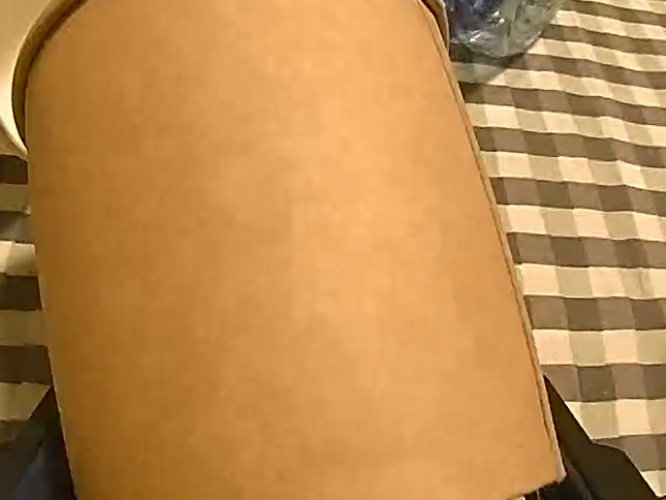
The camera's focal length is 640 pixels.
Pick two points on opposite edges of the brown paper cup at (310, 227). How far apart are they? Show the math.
Real size ≈ 6.6 cm
Opposite edges: (42, 287), (487, 189)
Size in pixels = √((487 − 42)² + (287 − 189)²) = 456 px
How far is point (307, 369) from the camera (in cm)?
7.0
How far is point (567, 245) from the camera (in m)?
0.163
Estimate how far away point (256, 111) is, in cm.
8.0
